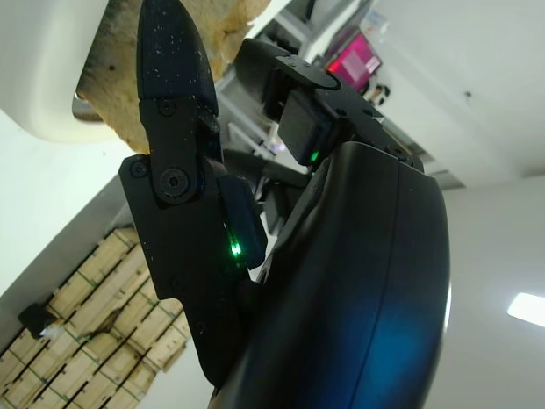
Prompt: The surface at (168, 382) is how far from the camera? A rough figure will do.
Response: 2.7 meters.

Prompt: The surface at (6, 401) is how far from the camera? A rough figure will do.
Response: 2.1 meters.

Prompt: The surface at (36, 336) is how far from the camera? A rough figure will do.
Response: 2.2 meters.

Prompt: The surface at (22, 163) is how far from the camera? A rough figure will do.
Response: 0.3 meters.

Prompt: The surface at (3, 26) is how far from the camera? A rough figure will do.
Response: 0.1 meters.

